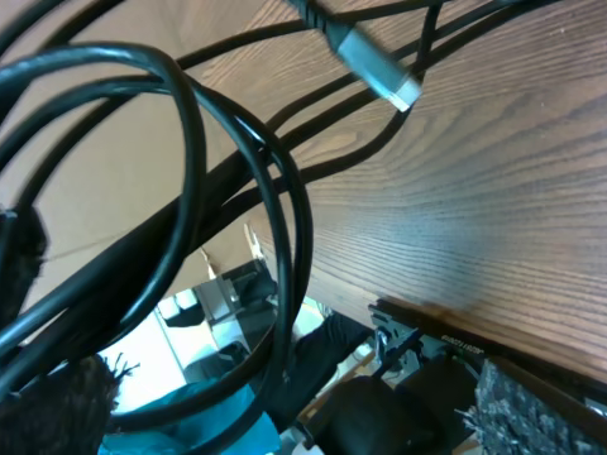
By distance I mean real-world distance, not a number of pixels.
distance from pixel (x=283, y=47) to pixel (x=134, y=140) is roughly 15.9 inches
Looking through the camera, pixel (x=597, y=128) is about 8.8 inches away.
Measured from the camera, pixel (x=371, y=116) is 15.0 inches away.
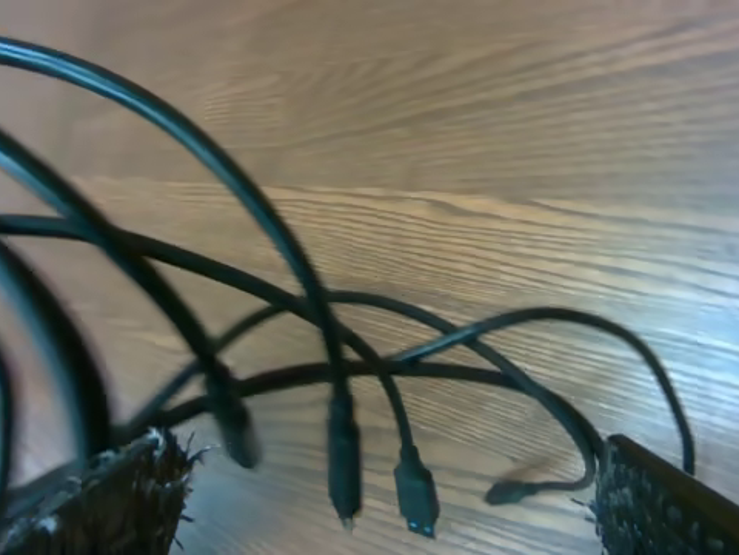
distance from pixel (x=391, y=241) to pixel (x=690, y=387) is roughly 8.5 inches
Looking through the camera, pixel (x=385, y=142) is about 16.1 inches away.
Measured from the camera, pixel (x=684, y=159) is 10.7 inches away.
